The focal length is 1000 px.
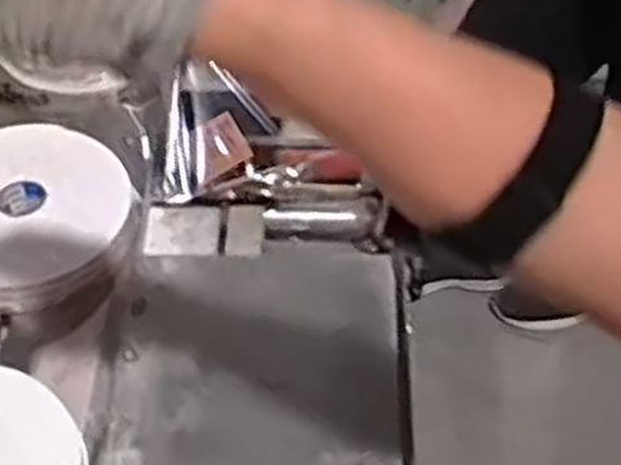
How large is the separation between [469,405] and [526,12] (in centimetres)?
61.8

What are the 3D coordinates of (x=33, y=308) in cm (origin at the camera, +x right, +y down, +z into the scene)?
(-21.6, 6.0, 77.1)

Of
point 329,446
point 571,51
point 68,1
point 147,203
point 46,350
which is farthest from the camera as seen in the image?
point 571,51

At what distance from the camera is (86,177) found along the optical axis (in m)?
0.843

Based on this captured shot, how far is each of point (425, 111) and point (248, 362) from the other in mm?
399

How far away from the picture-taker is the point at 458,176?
358 mm

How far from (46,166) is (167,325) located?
198 mm

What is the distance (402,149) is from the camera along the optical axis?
0.359 metres

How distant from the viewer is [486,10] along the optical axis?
155.3cm

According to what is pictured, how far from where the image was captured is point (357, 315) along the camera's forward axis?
734 mm

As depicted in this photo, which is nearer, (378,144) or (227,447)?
(378,144)

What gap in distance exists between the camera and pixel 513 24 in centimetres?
154.0

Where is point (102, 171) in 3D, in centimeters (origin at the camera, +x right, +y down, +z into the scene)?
(-17.8, -5.2, 84.7)

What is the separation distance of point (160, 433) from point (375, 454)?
0.492ft

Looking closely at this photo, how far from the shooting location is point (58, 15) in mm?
337

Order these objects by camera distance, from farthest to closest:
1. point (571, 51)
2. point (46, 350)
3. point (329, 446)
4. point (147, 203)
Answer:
point (571, 51) > point (147, 203) > point (46, 350) > point (329, 446)

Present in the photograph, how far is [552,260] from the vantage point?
37.3cm

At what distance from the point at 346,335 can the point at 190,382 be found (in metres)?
0.117

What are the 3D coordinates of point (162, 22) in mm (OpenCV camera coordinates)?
(-51, -72, 340)

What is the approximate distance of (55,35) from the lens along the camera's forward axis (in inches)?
13.37

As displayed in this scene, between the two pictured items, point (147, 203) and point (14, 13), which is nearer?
point (14, 13)

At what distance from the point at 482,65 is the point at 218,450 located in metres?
0.409
